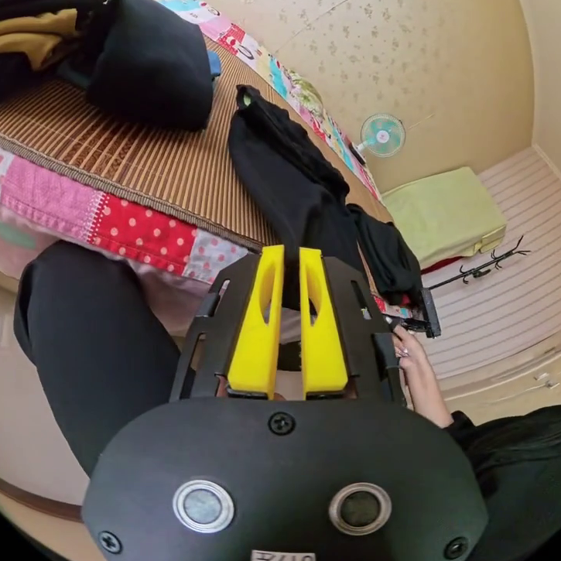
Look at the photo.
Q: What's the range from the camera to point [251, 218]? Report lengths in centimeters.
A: approximately 28.8 cm
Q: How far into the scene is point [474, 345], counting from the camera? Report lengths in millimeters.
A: approximately 1544 mm
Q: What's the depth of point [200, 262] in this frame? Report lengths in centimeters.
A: approximately 23.6 cm
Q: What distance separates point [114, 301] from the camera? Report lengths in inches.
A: approximately 6.7 in
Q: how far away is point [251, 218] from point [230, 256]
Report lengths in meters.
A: approximately 0.065 m
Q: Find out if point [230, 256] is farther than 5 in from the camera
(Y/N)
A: Y
